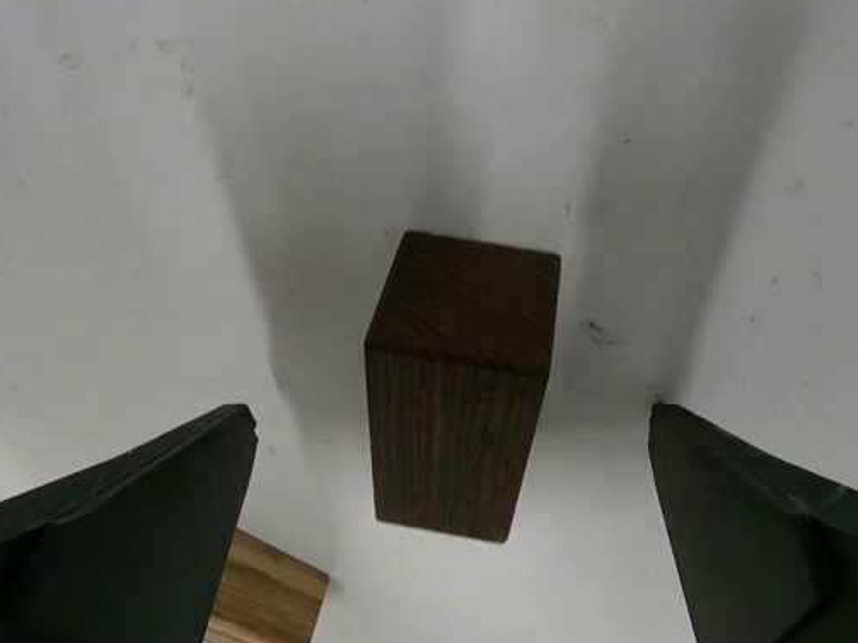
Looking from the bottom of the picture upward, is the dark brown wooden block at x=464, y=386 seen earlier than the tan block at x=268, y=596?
no
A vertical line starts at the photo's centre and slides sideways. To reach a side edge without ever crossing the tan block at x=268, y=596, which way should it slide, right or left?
right
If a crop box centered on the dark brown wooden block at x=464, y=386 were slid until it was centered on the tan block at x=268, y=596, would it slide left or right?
left
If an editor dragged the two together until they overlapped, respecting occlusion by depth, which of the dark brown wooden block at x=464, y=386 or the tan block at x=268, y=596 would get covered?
the tan block
